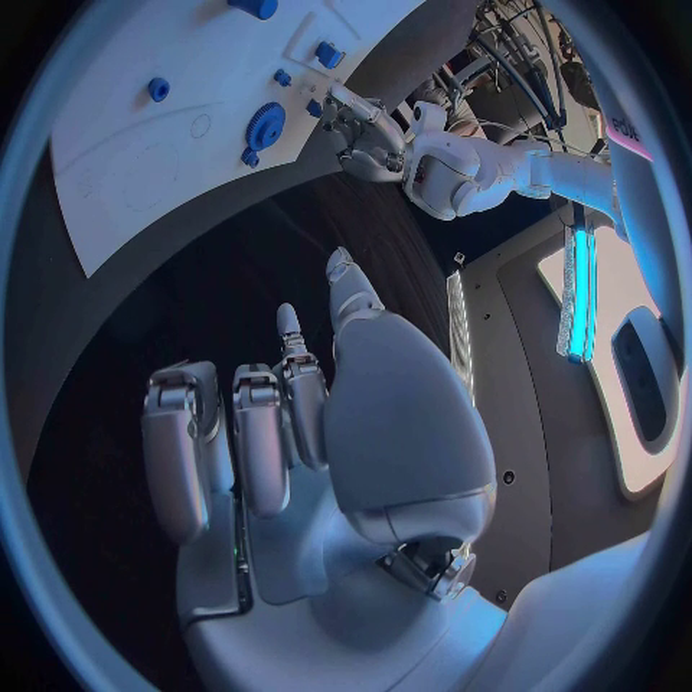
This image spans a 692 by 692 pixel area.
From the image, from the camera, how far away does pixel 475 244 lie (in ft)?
6.98

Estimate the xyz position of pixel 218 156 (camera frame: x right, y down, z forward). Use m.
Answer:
(-0.153, -0.189, 0.171)

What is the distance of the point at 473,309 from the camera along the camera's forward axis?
5.966ft

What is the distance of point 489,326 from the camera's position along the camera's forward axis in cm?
152.3

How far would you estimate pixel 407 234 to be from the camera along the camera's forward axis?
6.457 ft

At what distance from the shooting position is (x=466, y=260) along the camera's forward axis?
2323 mm

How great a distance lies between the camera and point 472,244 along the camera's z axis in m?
2.15

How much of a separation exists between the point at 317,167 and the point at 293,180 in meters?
0.10

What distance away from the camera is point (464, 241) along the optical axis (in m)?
2.19

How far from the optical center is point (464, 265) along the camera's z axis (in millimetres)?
2370

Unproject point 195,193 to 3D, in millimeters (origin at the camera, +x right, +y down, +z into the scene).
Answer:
(-191, -160, 184)

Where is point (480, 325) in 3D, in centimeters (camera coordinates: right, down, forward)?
(137.8, -15.8, 162.2)

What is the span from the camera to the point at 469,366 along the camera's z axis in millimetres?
1505

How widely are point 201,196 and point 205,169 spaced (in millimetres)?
49

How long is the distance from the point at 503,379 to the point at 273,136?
1705 mm

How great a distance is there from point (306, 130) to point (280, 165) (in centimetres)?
8.2
